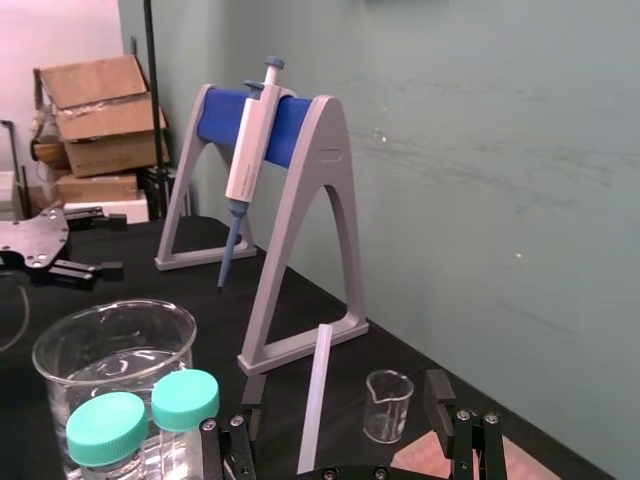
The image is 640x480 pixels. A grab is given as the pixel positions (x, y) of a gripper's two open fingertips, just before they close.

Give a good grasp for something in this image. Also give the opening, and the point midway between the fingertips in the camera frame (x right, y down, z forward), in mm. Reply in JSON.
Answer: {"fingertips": [[351, 402], [419, 419]], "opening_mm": 61, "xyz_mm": [54, 146, 347]}

